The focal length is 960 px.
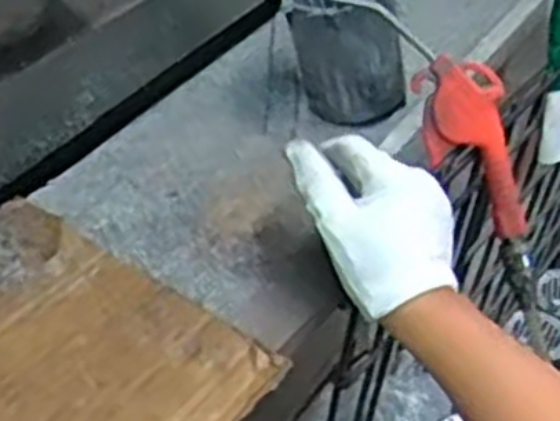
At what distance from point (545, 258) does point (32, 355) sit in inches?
34.97

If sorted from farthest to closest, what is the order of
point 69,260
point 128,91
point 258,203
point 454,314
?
point 128,91 → point 258,203 → point 69,260 → point 454,314

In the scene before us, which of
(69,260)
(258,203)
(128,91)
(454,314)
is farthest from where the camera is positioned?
(128,91)

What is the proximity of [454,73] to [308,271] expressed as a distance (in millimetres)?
174

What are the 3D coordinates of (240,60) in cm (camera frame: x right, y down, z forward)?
(-3.6, -13.9, 89.4)

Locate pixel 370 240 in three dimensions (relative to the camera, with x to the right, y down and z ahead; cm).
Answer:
(5.2, 1.8, 55.1)

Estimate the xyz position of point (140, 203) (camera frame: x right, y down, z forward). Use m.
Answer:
(-0.091, -0.004, 0.641)

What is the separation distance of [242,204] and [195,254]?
0.188 ft

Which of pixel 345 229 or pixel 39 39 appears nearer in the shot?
pixel 345 229

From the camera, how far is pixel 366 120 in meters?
0.827

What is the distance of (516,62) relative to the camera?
982mm

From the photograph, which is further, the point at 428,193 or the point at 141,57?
the point at 141,57

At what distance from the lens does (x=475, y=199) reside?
0.712 metres

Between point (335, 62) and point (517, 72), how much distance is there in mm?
293

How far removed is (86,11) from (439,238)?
0.311 meters

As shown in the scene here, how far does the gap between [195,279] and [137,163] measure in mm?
118

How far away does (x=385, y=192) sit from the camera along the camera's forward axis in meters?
0.563

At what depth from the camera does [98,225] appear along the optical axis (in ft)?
2.042

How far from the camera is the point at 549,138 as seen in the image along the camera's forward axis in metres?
0.797

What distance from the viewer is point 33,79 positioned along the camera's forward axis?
25.99 inches

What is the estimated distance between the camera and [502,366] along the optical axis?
0.512 m

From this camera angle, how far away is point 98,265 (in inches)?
23.16
